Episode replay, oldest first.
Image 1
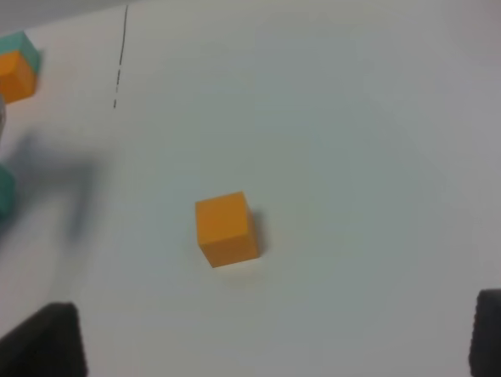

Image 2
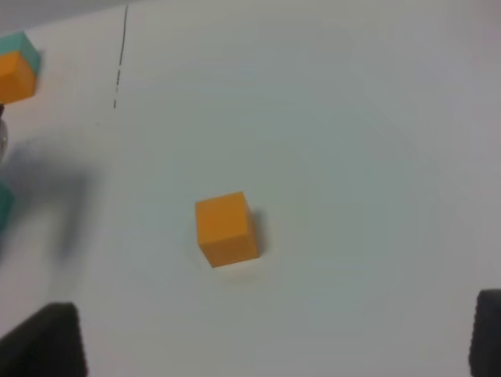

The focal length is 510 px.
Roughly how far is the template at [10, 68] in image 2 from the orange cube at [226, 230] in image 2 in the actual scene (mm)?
Estimated: 374 mm.
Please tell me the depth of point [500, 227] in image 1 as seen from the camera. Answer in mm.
I'd estimate 382 mm.
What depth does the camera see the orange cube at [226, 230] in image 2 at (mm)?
The depth is 381 mm.
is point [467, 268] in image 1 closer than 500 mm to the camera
Yes
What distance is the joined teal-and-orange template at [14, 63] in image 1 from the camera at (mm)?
Depth: 600 mm.
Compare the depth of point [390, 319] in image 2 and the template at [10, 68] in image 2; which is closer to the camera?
Point [390, 319] in image 2 is nearer the lens.
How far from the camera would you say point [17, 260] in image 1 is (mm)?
It's about 454 mm away.
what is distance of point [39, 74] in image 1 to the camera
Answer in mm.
Point [39, 74] in image 1 sits about 639 mm away.
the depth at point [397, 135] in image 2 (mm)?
The camera is 461 mm from point [397, 135] in image 2.
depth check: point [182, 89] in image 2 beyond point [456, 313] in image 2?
Yes
